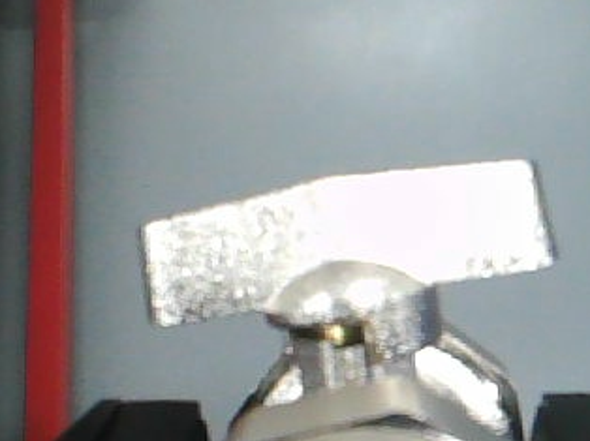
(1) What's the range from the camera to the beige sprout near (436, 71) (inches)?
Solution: beige sprout not found
(2) What is the distance between the camera and point (38, 438) (inches)?
Solution: 43.3
(3) At which pixel can you see a metal valve, and how far away, in inches?
Solution: (376, 406), 5.7 inches
